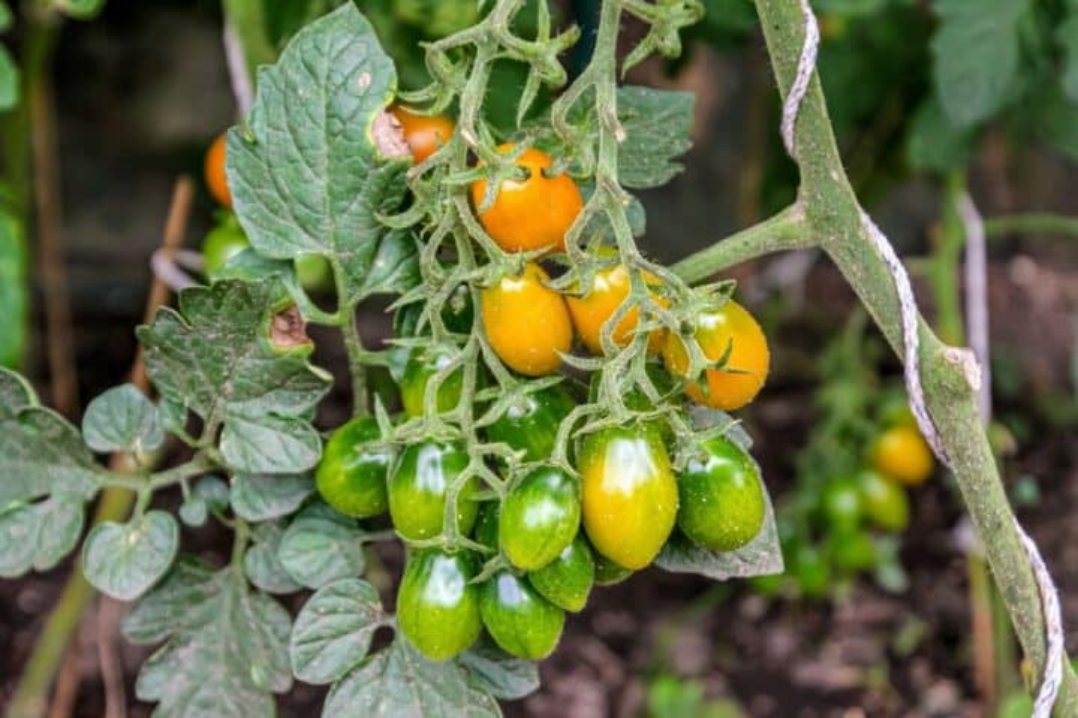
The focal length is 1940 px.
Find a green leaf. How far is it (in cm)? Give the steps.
Location: (238, 374)
Opposite edges: (180, 295), (309, 467)
Span in pixels = sqrt((309 - 180)^2 + (467 - 295)^2) = 215 px
Physical span ≈ 6.7 cm
Distance from the camera = focal length * physical span / span in pixels = 1940 * 6.7 / 215 = 60.5 cm
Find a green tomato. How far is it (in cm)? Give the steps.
Location: (720, 497)
Opposite edges: (720, 437), (722, 549)
Span in pixels = sqrt((722 - 720)^2 + (549 - 437)^2) = 112 px
Physical span ≈ 3.2 cm
Distance from the camera = focal length * physical span / span in pixels = 1940 * 3.2 / 112 = 55.4 cm
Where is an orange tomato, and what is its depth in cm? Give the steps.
Location: (530, 205)
Opposite edges: (484, 228), (575, 184)
Span in pixels = sqrt((575 - 484)^2 + (228 - 184)^2) = 101 px
Physical span ≈ 2.9 cm
Distance from the camera = focal length * physical span / span in pixels = 1940 * 2.9 / 101 = 55.7 cm
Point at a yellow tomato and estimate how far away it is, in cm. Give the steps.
Location: (527, 322)
Opposite edges: (511, 277), (544, 374)
Span in pixels = sqrt((544 - 511)^2 + (374 - 277)^2) = 102 px
Physical span ≈ 2.9 cm
Distance from the camera = focal length * physical span / span in pixels = 1940 * 2.9 / 102 = 55.2 cm
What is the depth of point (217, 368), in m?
0.605
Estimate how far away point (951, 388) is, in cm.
56.6
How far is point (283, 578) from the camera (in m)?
0.627
